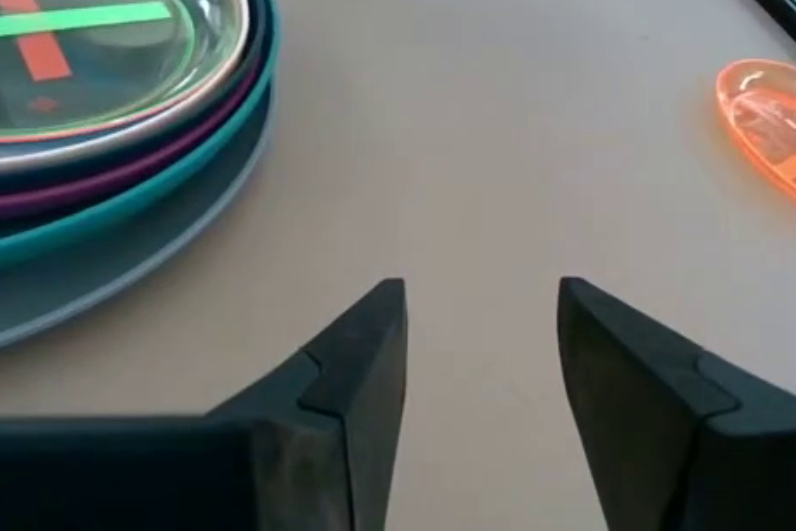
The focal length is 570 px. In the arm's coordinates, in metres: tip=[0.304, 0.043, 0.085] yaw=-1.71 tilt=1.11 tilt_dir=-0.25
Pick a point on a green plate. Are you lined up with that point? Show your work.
Green plate: at (37, 35)
Where the gripper would land if lowered vertically: (398, 476)
Gap right in the picture: about -0.152 m
Gap up in the picture: about 0.136 m
Picture right, in the arm's axes = (cos(yaw), sin(yaw)) = (cos(-1.71), sin(-1.71)) = (-0.139, -0.990)
Picture up, in the arm's axes = (-sin(yaw), cos(yaw)) = (0.990, -0.139)
Move = gap right * picture right + gap up * picture up = -0.152 * (-0.139, -0.990) + 0.136 * (0.990, -0.139) = (0.156, 0.132) m
New position = tip + move = (0.304, 0.043) + (0.156, 0.132) = (0.460, 0.175) m
Distance to move = sqrt(0.156^2 + 0.132^2) = 0.204 m
Lined up (within 0.02 m)? 0.204 >= 0.02, so no
